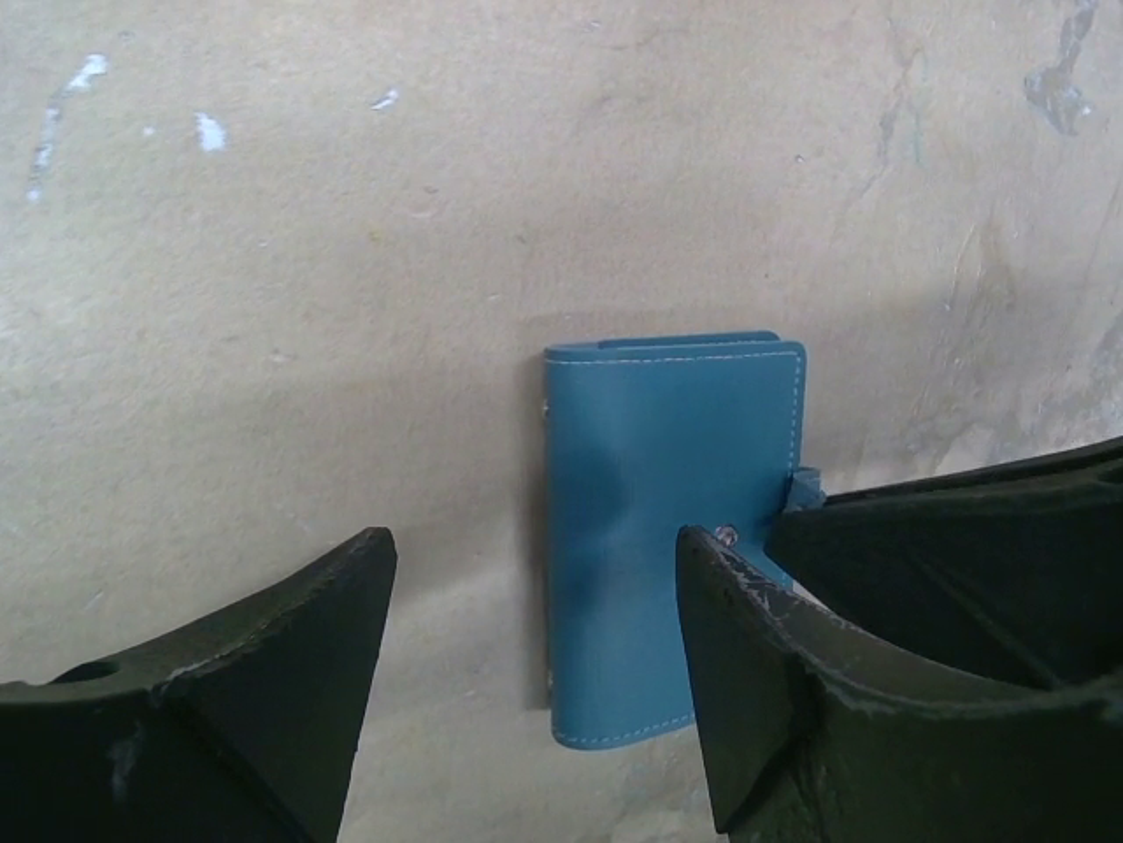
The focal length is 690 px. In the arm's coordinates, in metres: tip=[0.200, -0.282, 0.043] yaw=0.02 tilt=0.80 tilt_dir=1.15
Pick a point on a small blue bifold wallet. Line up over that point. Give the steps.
Small blue bifold wallet: at (672, 431)
Where the gripper would land: (489, 511)
Error right in the picture ~ 0.040 m
Error up in the picture ~ 0.021 m
Picture right, in the arm's axes = (cos(yaw), sin(yaw)) = (cos(0.02), sin(0.02)) = (1.000, 0.020)
Picture up, in the arm's axes = (-sin(yaw), cos(yaw)) = (-0.020, 1.000)
Move = error right * picture right + error up * picture up = 0.040 * (1.000, 0.020) + 0.021 * (-0.020, 1.000) = (0.040, 0.022) m
Target = tip + move = (0.200, -0.282) + (0.040, 0.022) = (0.240, -0.260) m
Length of the move = sqrt(0.040**2 + 0.022**2) = 0.046 m
Lined up before the move (within 0.02 m)? 0.046 >= 0.02, so no
